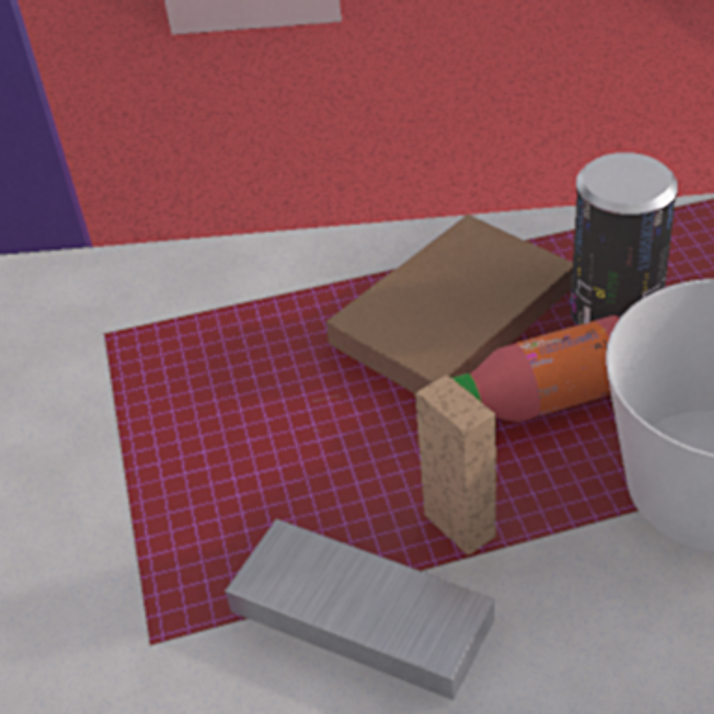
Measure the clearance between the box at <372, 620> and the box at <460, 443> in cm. 3.5
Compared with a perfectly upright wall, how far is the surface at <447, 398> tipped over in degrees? 90
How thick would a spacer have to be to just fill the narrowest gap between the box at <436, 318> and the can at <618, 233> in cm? 0.9
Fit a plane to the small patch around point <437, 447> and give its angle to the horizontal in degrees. 90
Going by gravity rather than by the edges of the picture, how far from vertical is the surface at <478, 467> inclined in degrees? 0
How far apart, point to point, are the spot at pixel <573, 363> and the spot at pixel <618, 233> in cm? 9.0
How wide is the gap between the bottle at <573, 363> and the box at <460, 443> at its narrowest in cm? 4.7
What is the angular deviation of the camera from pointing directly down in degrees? 47
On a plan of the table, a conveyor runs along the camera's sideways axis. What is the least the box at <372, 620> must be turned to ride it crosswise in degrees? 57
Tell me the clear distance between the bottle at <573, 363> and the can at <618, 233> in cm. 1.0
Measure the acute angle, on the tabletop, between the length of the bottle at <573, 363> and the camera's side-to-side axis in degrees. 17
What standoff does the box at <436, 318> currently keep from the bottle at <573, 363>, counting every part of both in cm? 0.8
